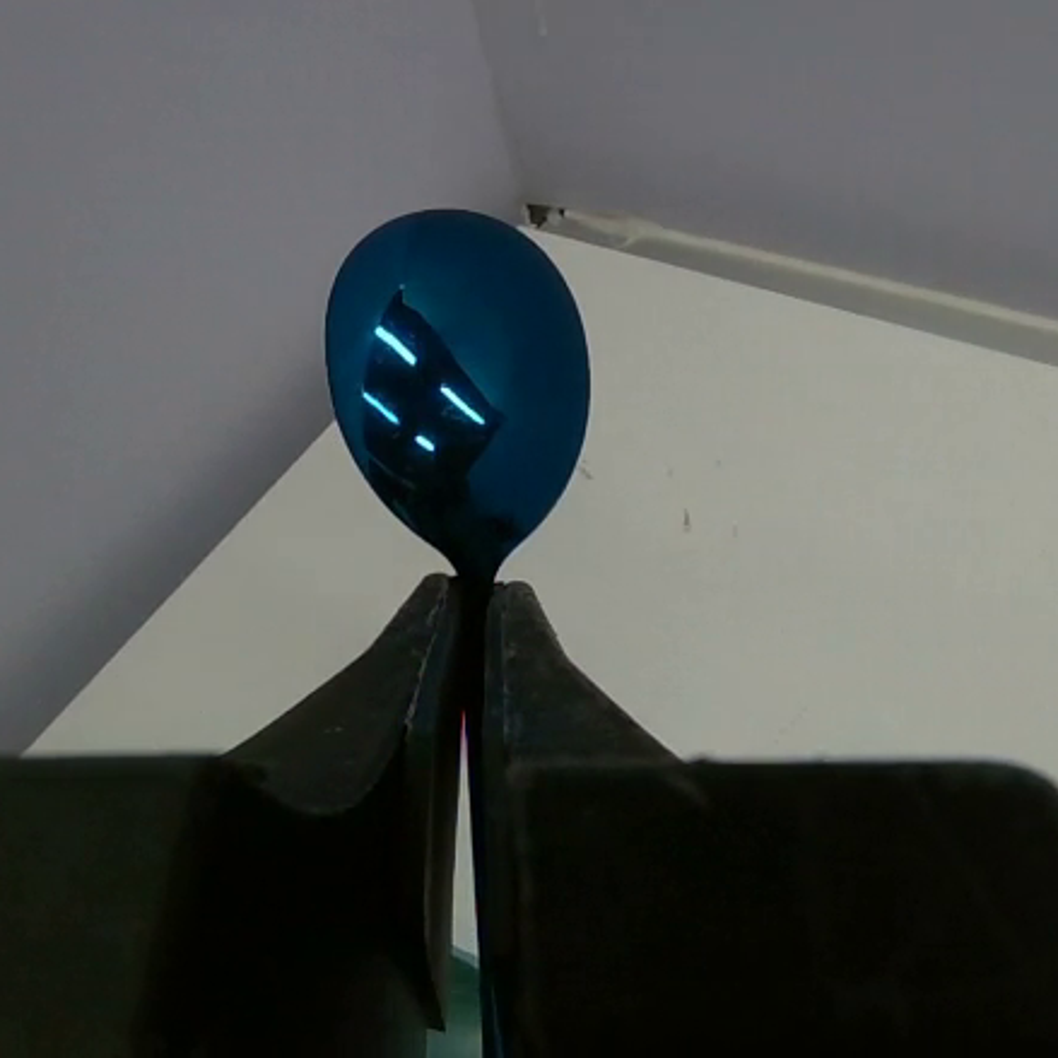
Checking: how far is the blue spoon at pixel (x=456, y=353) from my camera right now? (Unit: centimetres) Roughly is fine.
13cm
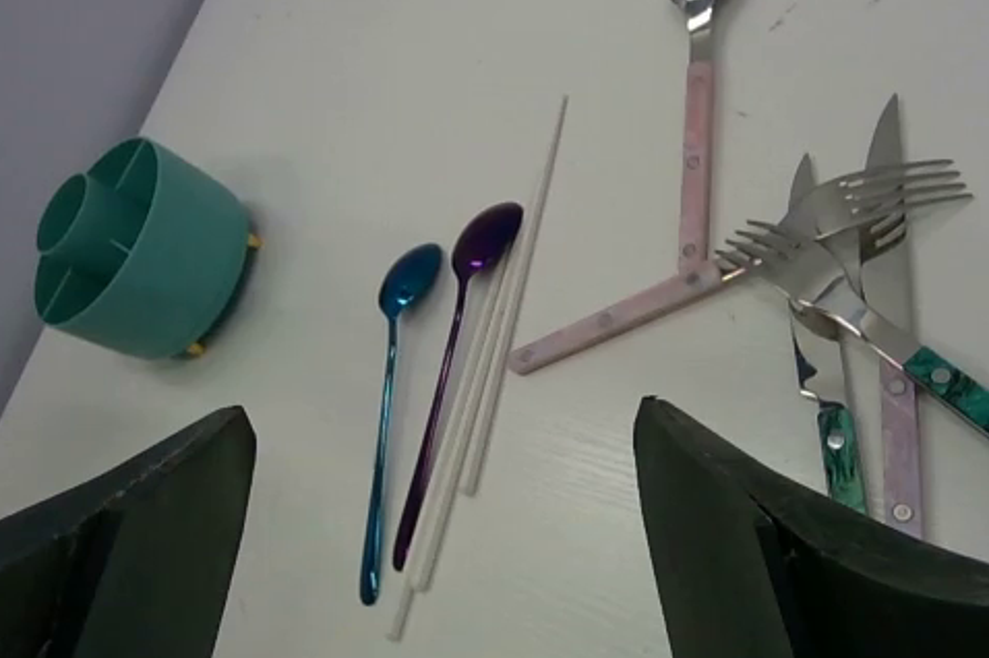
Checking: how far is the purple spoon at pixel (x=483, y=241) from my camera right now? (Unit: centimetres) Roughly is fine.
45cm
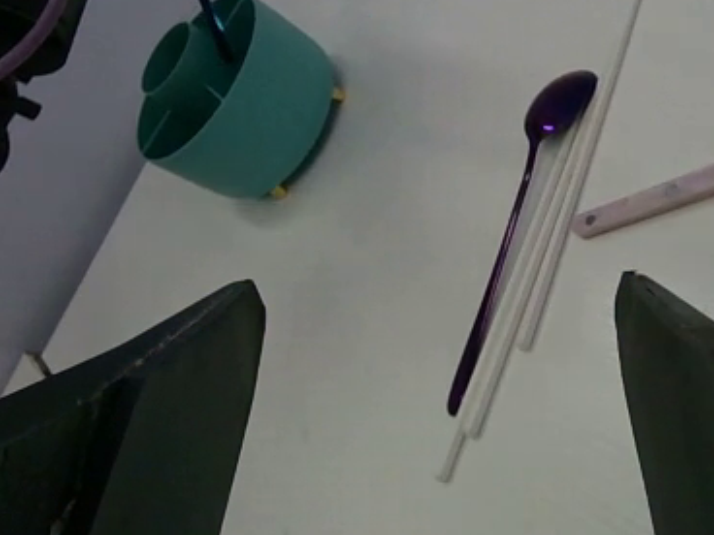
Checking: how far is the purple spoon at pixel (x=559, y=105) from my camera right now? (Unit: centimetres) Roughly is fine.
43cm
